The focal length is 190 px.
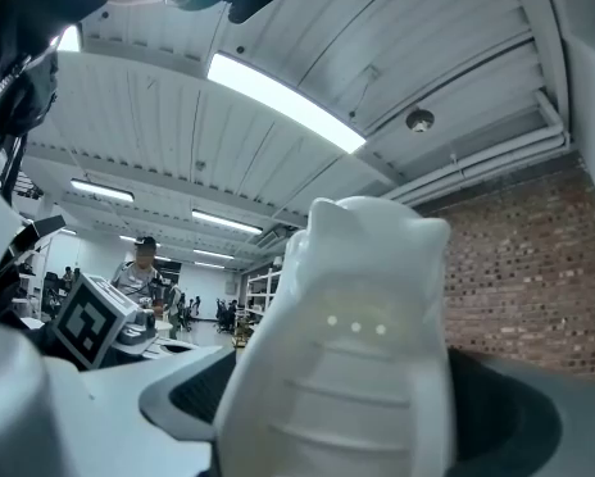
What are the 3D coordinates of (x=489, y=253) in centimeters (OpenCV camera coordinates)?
(164.0, 9.8, 116.4)

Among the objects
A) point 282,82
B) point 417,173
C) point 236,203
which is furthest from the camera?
point 236,203

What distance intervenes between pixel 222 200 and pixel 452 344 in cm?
334.8

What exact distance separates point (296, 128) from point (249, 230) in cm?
192.7

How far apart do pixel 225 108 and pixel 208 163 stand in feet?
2.990

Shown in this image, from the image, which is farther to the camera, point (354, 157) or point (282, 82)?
point (354, 157)

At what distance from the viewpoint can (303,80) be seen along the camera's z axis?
49.02 inches

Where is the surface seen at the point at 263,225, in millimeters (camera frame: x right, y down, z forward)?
(-678, -268, 3912)

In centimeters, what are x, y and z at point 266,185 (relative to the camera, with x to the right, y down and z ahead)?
(-44.3, -73.1, 268.7)

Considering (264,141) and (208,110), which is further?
(264,141)

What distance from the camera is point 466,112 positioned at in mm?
1077

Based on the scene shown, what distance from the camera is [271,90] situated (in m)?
1.072

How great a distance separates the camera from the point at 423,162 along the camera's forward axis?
69.33 inches

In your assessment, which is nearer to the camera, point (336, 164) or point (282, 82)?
point (282, 82)

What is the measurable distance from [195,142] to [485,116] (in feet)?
9.263

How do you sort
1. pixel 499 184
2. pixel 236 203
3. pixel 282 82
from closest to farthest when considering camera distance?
1. pixel 282 82
2. pixel 499 184
3. pixel 236 203

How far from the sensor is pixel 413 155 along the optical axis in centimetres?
172.5

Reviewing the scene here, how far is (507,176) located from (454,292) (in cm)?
124.4

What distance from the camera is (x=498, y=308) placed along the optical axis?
0.983 metres

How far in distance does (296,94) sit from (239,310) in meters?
5.533

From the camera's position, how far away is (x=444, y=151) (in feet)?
5.060

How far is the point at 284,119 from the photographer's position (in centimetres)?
163.3

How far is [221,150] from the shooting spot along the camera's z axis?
2102mm
